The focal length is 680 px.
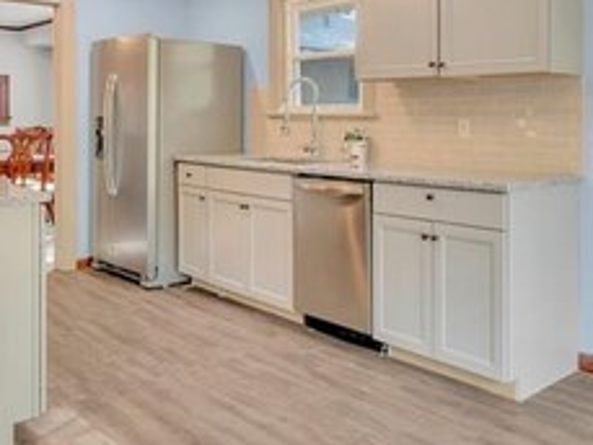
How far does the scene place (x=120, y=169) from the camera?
5093 millimetres

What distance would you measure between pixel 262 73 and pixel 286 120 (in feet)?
1.53

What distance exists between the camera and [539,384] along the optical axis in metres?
3.12

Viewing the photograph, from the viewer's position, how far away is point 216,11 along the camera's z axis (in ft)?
18.3

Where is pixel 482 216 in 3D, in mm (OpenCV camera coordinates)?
(833, -44, 2952)

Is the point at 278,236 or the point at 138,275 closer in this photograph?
the point at 278,236

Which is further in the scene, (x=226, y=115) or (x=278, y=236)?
(x=226, y=115)

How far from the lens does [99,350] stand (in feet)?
12.1

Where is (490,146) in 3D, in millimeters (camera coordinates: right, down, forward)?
(1094, -441, 3671)

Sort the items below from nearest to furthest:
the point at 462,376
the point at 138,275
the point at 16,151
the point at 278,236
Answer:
the point at 462,376, the point at 278,236, the point at 138,275, the point at 16,151

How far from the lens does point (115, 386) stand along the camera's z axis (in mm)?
3224

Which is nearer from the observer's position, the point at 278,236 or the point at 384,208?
the point at 384,208

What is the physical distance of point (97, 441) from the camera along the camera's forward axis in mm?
2730

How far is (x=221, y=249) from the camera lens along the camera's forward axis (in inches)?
180

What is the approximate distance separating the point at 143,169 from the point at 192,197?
416 millimetres

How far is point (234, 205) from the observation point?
14.6 feet

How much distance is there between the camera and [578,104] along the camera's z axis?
3.21m

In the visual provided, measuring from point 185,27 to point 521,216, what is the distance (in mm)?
3986

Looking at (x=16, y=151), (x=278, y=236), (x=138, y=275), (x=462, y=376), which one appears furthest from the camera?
(x=16, y=151)

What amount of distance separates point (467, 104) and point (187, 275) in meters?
2.40

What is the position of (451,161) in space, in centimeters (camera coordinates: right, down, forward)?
(93, -38, 390)

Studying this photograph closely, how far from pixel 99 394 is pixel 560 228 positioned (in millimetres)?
2217

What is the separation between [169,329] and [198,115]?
5.71 feet
